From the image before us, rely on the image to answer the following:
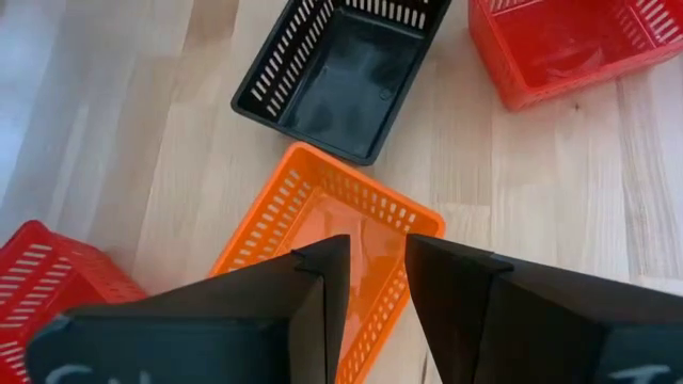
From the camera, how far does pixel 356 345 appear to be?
24.7 centimetres

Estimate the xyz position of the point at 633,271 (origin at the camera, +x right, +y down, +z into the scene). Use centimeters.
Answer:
(21.0, 5.6, 24.9)

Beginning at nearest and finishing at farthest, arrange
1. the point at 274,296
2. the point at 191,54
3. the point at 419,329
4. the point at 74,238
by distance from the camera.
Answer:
the point at 274,296, the point at 419,329, the point at 74,238, the point at 191,54

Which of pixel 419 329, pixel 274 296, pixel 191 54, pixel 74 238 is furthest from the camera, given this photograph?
pixel 191 54

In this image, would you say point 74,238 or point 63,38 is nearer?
point 74,238

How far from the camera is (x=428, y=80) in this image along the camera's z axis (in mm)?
313

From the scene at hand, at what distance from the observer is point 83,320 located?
0.036 metres

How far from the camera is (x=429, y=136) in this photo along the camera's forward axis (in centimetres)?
29.6

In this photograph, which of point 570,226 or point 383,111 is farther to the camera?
point 383,111

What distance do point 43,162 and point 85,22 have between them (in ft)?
0.549

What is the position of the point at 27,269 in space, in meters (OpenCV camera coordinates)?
(-0.239, 0.056, 0.258)

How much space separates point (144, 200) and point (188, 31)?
185 millimetres

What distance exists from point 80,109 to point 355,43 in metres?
0.282

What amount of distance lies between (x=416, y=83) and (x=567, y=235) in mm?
176

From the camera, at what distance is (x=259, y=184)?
298 millimetres

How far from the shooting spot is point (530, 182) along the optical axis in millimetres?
275

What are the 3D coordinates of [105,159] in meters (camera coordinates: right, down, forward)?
(-0.225, -0.034, 0.322)

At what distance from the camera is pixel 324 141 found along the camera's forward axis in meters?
0.303

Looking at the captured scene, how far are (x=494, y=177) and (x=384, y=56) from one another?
0.493 feet

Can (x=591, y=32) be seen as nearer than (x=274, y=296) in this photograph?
No

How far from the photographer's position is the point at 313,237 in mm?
277

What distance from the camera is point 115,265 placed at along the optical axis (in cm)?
28.8

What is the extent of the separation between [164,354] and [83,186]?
0.357 metres
